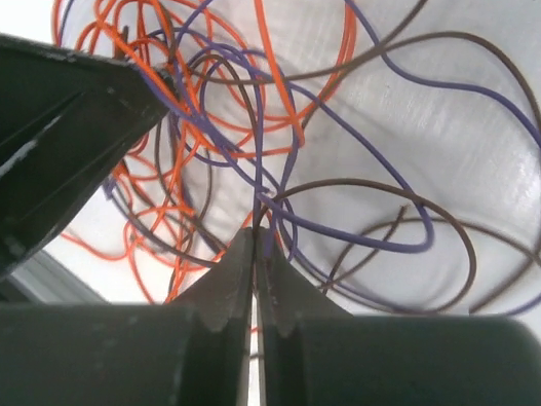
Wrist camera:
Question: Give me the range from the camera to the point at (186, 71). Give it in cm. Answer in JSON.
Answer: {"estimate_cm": 17.7}

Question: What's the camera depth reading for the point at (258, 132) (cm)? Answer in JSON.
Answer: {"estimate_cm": 16.8}

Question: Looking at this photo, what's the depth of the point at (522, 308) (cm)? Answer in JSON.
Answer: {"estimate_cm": 14.2}

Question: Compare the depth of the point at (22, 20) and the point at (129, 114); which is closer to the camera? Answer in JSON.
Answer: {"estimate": "point at (129, 114)"}

